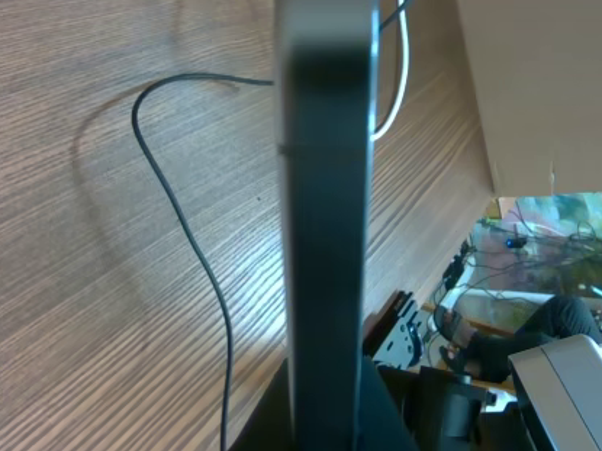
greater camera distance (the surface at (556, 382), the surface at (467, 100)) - the surface at (467, 100)
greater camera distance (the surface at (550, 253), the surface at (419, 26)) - the surface at (550, 253)
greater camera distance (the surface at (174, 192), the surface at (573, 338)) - the surface at (174, 192)
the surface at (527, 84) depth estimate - 30.4 inches
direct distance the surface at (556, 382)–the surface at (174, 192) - 12.9 inches
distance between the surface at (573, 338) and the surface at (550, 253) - 98.7 inches
